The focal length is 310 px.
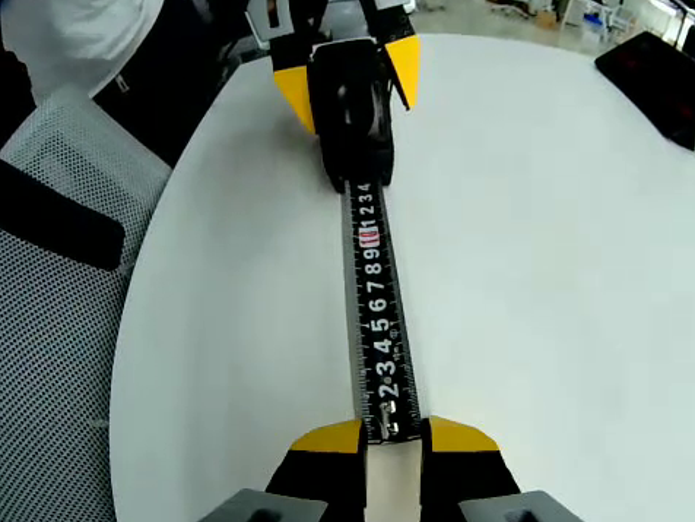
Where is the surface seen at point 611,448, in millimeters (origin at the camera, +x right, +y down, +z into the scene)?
(123, 93, 87)

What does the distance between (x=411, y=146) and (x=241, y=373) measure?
0.587 feet

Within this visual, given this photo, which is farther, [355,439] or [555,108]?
[555,108]

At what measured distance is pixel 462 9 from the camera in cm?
252.5

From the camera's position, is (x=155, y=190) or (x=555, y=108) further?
(x=155, y=190)

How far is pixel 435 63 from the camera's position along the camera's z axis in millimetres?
281

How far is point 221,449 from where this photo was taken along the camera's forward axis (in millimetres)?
125

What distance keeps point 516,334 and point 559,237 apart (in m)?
0.069

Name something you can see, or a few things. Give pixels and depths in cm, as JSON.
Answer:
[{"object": "blade", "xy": [378, 335], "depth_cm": 13.2}, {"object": "case", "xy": [355, 100], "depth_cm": 16.1}]

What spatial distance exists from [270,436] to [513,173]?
211 millimetres

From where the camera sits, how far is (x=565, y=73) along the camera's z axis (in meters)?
0.251

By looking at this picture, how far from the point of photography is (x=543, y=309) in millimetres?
132

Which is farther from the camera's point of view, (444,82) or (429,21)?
(429,21)

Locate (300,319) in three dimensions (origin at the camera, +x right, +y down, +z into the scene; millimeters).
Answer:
(-24, 29, 154)

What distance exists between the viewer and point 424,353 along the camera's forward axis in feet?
0.440

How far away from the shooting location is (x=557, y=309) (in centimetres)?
13.0

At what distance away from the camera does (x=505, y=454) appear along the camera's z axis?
4.05 inches

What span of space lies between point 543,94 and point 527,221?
0.180 metres
